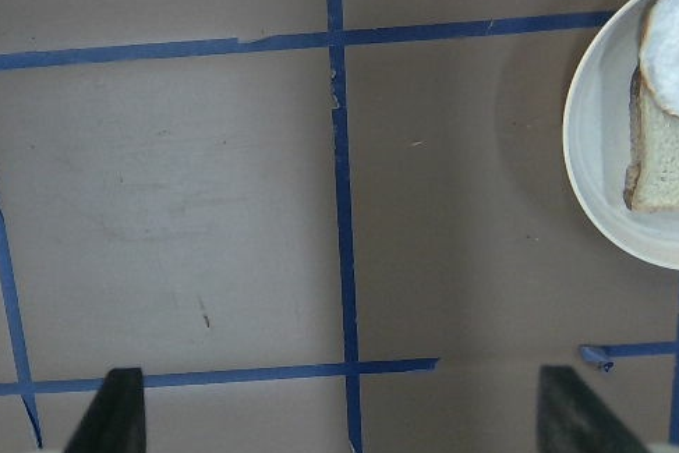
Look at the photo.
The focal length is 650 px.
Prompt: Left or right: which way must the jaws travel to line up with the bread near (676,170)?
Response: From what I can see, right.

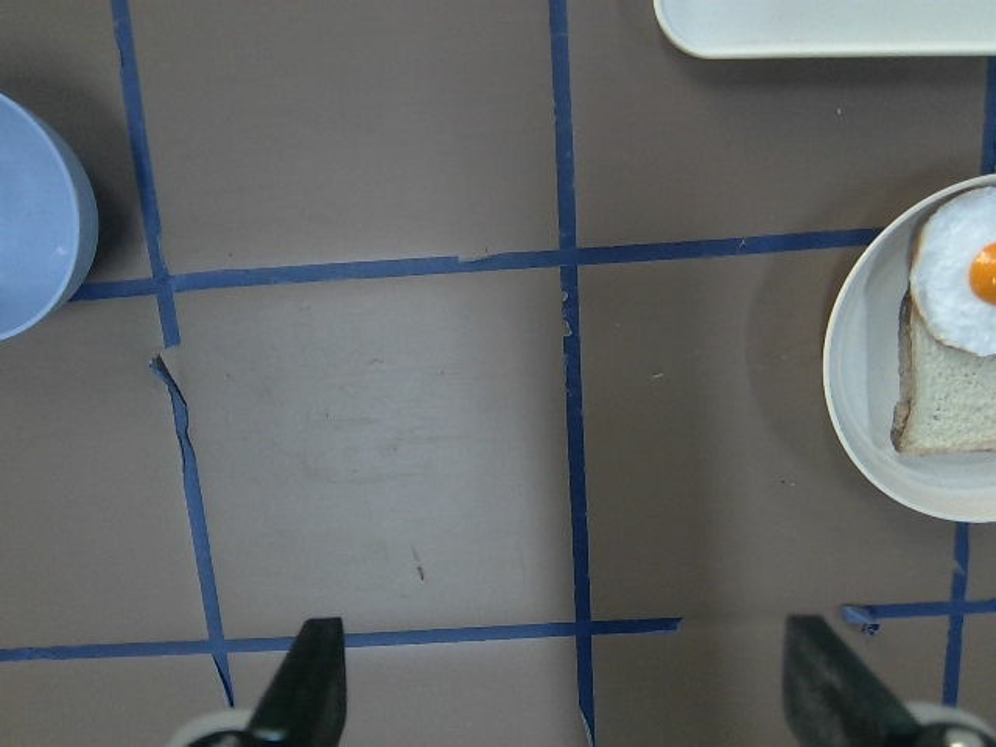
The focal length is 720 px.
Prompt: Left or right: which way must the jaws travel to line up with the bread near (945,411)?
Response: From what I can see, right.

